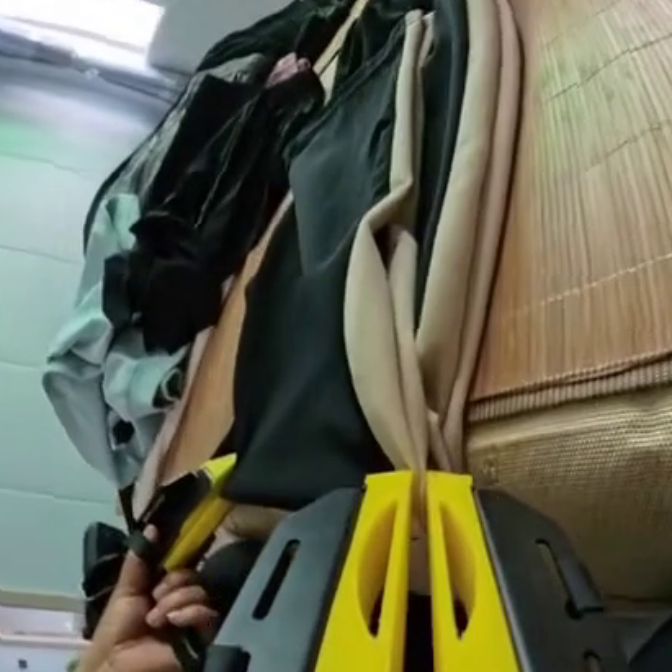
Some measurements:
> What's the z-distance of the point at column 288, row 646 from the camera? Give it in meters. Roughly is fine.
0.06 meters
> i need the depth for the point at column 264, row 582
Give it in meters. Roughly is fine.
0.08 meters
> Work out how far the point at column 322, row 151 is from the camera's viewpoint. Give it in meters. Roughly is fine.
0.39 meters
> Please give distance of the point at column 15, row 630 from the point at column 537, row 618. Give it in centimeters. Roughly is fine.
493 centimeters
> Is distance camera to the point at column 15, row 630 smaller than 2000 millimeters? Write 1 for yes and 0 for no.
0
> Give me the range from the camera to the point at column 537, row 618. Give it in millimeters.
61 millimeters
